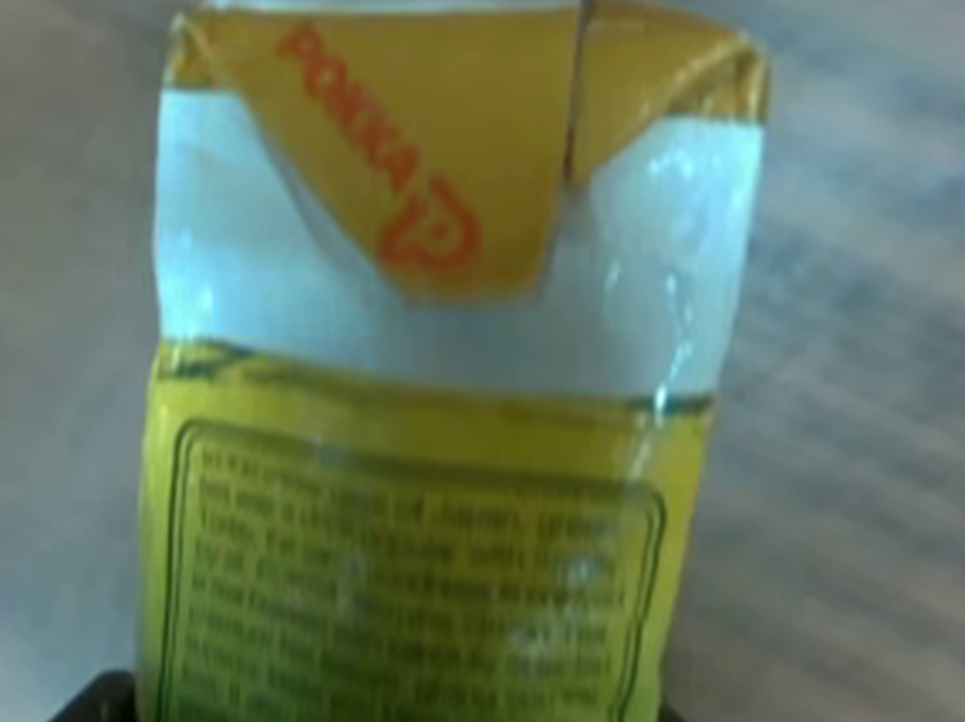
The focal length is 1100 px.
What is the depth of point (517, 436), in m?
0.071
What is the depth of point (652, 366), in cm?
7.1
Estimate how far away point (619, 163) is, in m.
0.070
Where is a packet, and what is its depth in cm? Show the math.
Pixel: (460, 136)
Edge pixels: (147, 443), (700, 470)
Apparent size = √((700 − 147)² + (470 − 443)²) = 554 px
Real size ≈ 3.9 cm
Depth = focal length × real size / apparent size = 1100 × 3.9 / 554 = 7.7 cm
